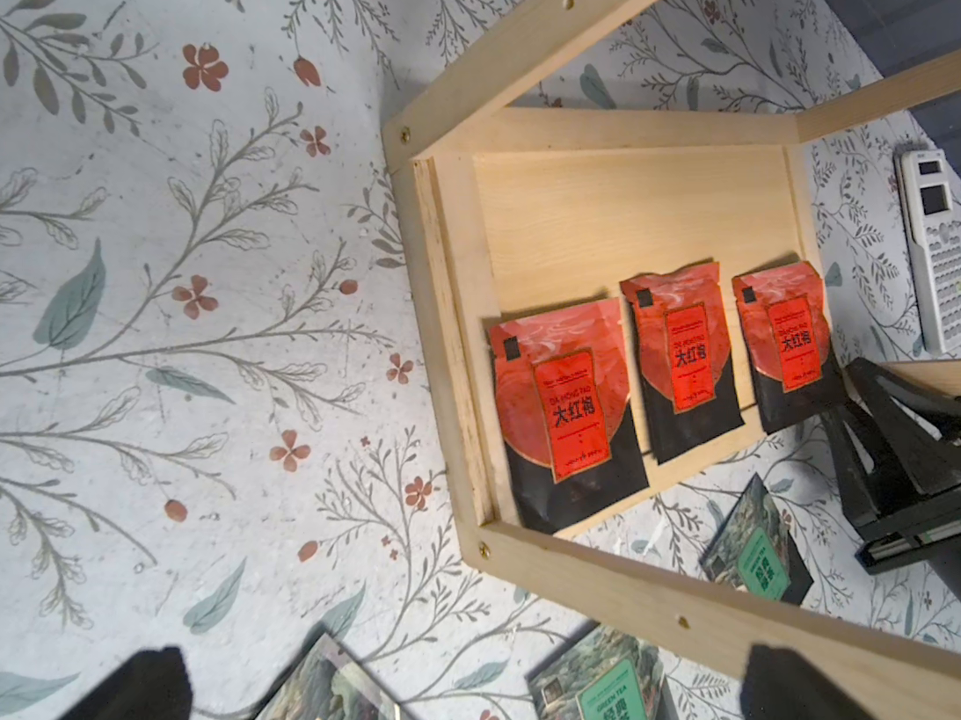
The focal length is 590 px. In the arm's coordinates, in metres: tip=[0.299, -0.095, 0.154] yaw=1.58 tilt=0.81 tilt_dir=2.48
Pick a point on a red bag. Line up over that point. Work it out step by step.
Red bag: at (561, 367)
Going straight down, the gripper lands at: (243, 541)
Error right in the picture ≈ 0.128 m
Error up in the picture ≈ 0.063 m
Picture right, in the arm's axes = (cos(yaw), sin(yaw)) = (cos(1.58), sin(1.58)) = (-0.009, 1.000)
Picture up, in the arm's axes = (-sin(yaw), cos(yaw)) = (-1.000, -0.009)
Move = error right × picture right + error up × picture up = 0.128 × (-0.009, 1.000) + 0.063 × (-1.000, -0.009) = (-0.064, 0.127) m
Target = tip + move = (0.299, -0.095) + (-0.064, 0.127) = (0.235, 0.032) m
Distance to move = √((-0.064)² + 0.127²) = 0.142 m
Lined up to begin with (within 0.02 m)? 0.142 ≥ 0.02, so no
